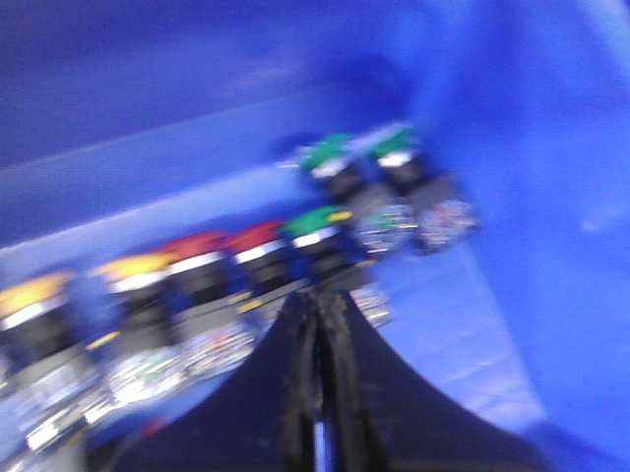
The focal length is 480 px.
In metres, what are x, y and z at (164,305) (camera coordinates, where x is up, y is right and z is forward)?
(-0.044, -0.075, 0.243)

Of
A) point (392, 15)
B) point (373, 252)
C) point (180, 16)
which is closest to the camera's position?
point (180, 16)

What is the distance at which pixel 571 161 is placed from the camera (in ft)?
0.756

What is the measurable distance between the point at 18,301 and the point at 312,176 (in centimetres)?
16.5

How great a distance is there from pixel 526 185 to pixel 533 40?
2.92 inches

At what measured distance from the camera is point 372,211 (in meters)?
0.272

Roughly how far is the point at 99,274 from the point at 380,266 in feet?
0.533

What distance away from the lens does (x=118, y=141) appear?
0.278 m

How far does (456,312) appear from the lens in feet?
0.999

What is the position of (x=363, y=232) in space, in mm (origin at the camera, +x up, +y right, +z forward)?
(-9, 27, 272)

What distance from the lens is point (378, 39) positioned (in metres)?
0.275

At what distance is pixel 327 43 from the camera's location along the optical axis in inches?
10.16

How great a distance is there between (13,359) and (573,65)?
28.2 cm

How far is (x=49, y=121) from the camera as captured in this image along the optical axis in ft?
0.778

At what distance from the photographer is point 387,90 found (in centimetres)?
31.6

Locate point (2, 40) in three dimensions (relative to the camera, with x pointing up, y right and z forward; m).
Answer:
(0.063, -0.113, 0.176)

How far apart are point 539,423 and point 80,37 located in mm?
313

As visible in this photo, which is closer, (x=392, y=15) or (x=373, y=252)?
(x=392, y=15)

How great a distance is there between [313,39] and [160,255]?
13.5 centimetres

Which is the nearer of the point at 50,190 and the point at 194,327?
the point at 194,327

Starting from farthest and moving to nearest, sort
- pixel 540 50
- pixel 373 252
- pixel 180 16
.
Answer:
pixel 373 252, pixel 540 50, pixel 180 16

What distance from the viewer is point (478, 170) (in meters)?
0.289
